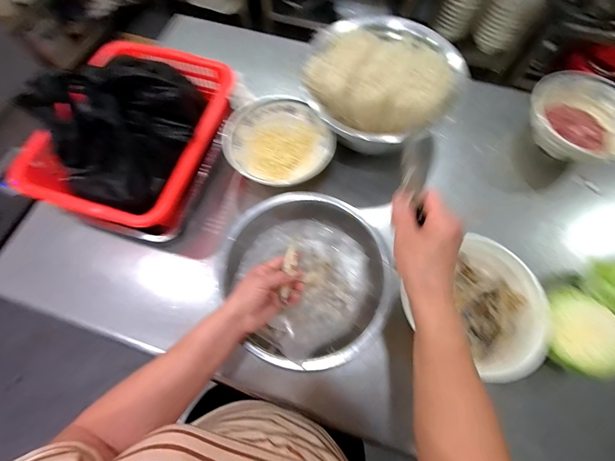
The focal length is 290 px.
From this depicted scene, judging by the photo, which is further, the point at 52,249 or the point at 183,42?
the point at 183,42

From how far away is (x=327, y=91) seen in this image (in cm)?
57.6

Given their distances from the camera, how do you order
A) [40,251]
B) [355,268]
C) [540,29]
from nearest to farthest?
1. [355,268]
2. [40,251]
3. [540,29]

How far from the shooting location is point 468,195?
617 millimetres

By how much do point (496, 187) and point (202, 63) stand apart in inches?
27.37

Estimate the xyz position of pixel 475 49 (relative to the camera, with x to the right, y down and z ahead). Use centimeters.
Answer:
(92.1, -99.3, 158.5)

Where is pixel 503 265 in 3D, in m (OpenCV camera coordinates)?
(0.344, 0.061, 0.507)

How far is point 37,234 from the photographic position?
59.2cm

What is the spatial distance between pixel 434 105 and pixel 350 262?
34.2cm

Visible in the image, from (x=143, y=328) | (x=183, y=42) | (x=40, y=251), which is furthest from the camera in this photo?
(x=183, y=42)

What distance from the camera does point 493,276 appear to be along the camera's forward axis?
521 mm

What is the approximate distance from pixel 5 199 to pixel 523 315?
1.792m

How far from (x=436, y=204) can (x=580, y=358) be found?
0.373 m

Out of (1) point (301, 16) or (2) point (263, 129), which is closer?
(2) point (263, 129)

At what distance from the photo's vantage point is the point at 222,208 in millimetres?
633

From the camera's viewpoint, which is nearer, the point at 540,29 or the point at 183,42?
the point at 183,42

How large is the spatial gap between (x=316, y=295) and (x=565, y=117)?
664 millimetres

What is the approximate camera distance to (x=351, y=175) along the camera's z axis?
63.3cm

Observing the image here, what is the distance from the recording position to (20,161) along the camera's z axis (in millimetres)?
527

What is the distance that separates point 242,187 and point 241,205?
4.0 centimetres

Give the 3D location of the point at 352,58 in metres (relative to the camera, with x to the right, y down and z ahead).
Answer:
(0.090, -0.347, 0.582)

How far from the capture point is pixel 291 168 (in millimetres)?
633

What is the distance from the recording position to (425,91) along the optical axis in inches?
21.60
